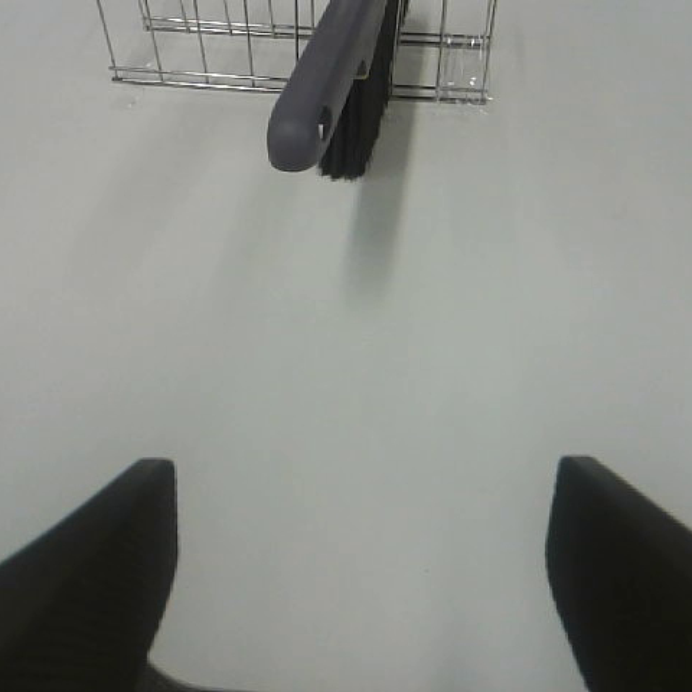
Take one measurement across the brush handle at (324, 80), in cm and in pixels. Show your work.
True span ≈ 3.0 cm
Edges: (295, 65), (347, 93)
Span in the image = sqrt((347 - 295)^2 + (93 - 65)^2) = 59 px
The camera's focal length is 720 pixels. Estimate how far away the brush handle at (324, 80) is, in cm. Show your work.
Depth = focal length * true span / span in the image = 720 * 3.0 / 59 = 36.6 cm
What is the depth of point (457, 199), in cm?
50.0
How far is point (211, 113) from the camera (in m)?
0.559
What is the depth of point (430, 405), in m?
0.396
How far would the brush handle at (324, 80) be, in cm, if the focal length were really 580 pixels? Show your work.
Depth = focal length * true span / span in the image = 580 * 3.0 / 59 = 29.5 cm
